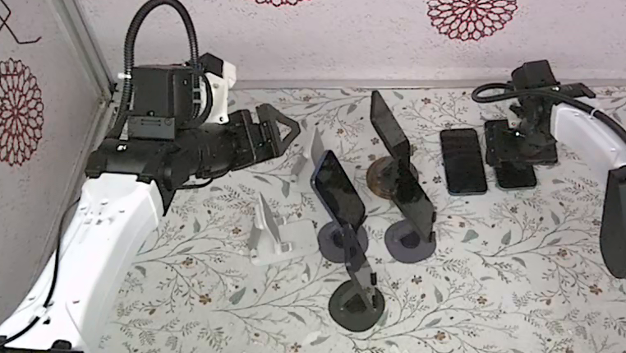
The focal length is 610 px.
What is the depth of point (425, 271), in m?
0.976
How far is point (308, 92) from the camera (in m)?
1.231
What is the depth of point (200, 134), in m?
0.700
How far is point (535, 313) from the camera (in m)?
0.931
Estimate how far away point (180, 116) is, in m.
0.656
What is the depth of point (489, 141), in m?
1.038
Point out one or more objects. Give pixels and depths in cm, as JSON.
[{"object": "grey stand front", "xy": [354, 306], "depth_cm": 91.4}]
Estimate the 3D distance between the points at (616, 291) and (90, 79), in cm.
105.0
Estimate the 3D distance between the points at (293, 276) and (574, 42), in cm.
72.0
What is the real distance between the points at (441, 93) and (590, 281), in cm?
46.2
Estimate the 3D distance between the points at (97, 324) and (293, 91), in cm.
79.6
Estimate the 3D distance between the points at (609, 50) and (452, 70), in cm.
31.8
